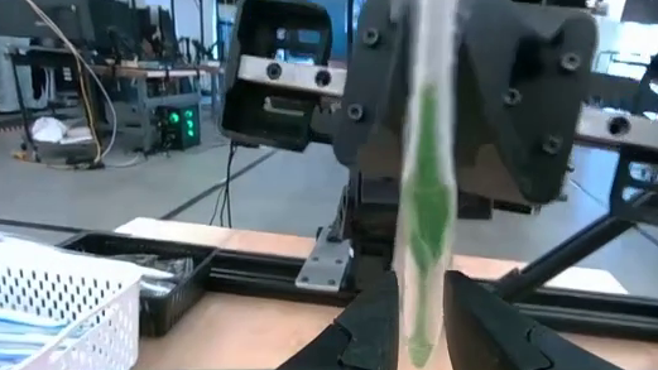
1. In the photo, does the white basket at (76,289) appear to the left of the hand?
yes
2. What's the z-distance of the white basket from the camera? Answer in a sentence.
It's about 34.2 cm away.
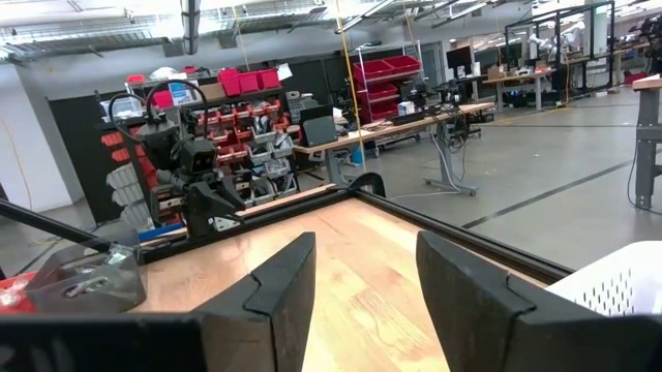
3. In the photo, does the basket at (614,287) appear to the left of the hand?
no
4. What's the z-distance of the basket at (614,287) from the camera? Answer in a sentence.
It's about 26.4 cm away.
